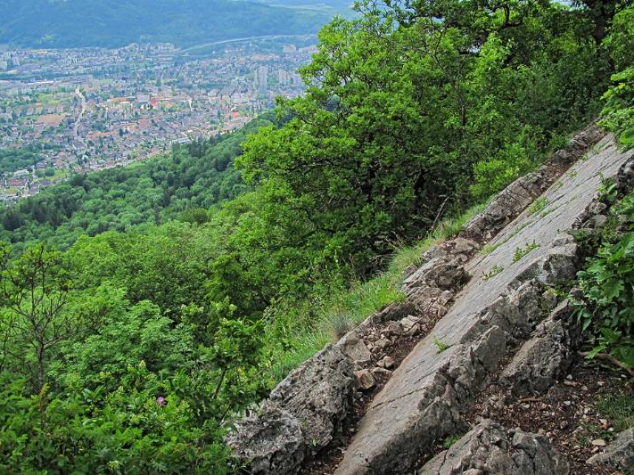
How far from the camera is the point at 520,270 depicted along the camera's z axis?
19.2 feet

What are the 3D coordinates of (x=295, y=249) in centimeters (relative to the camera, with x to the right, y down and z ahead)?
(-64, 37, 1518)

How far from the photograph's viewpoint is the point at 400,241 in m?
11.9

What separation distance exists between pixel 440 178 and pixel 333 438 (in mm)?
10769

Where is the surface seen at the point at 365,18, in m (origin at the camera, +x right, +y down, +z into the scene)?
(1.66, -7.55, 17.38)

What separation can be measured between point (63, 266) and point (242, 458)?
6.37 metres

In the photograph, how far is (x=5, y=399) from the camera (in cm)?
330

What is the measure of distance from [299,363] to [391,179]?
350 inches

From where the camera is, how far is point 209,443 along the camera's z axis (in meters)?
4.09

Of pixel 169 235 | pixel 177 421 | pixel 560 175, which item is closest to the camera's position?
pixel 177 421

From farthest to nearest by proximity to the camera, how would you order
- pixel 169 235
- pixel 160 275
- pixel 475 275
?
pixel 169 235 > pixel 160 275 > pixel 475 275

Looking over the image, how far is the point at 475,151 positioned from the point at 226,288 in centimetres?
902

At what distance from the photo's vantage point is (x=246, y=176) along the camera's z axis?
15601 millimetres

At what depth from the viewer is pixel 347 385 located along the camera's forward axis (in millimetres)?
5448

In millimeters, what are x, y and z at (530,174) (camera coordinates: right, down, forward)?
(4555, -1353, 10729)

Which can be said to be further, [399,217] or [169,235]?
[169,235]

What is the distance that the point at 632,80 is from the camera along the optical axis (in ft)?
27.1

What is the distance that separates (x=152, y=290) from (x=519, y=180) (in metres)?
21.7

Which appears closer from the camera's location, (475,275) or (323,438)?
(323,438)

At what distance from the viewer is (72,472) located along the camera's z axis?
3192mm

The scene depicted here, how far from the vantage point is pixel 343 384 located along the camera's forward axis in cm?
541

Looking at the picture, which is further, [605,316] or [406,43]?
[406,43]

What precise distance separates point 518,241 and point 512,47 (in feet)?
37.6
